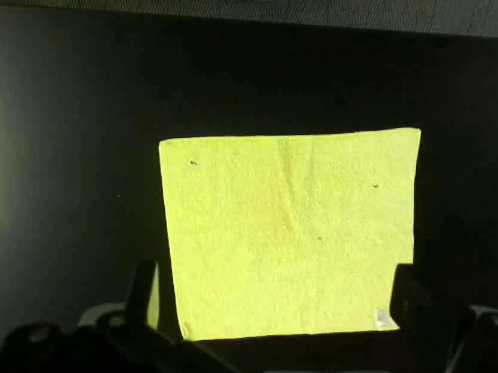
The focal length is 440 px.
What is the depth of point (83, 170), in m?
0.619
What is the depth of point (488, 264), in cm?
67.4
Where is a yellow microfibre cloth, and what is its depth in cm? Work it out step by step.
Location: (291, 205)
Edges: (169, 240), (412, 227)
Span in the image = √((412 − 169)² + (240 − 227)²) = 243 px
Physical span ≈ 36.1 cm
Depth = focal length × physical span / span in the image = 440 × 36.1 / 243 = 65.4 cm
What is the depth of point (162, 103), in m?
0.592
